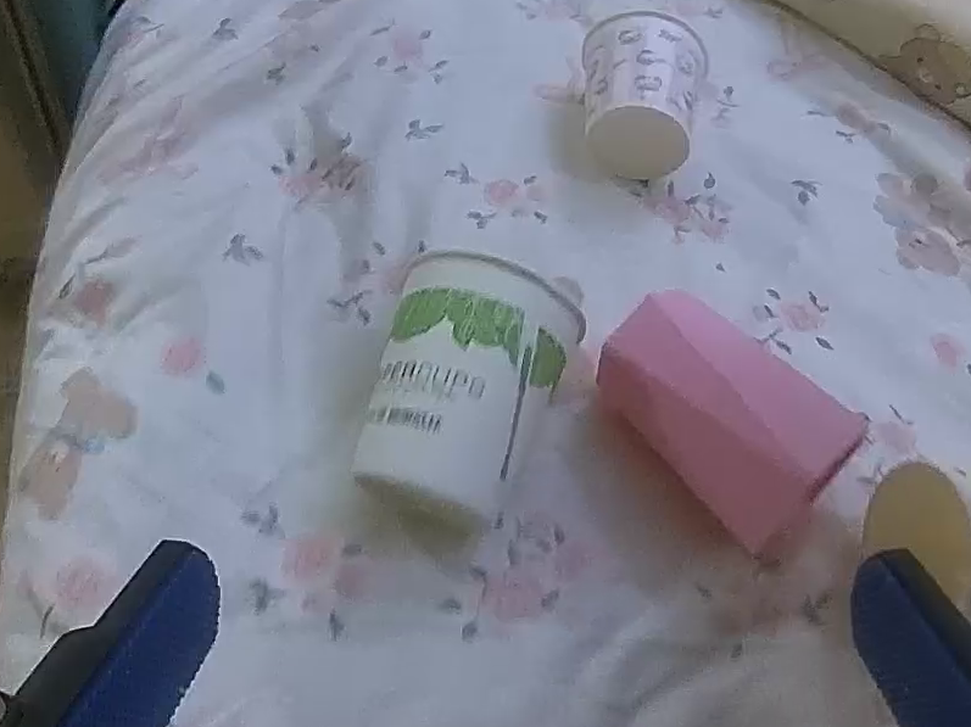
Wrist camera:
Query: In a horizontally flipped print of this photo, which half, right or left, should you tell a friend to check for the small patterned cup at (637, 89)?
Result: left
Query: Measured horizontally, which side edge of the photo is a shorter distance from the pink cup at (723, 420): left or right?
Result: right
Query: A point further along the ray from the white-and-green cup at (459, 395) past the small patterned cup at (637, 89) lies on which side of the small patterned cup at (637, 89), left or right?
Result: right
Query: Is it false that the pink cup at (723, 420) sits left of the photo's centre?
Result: yes
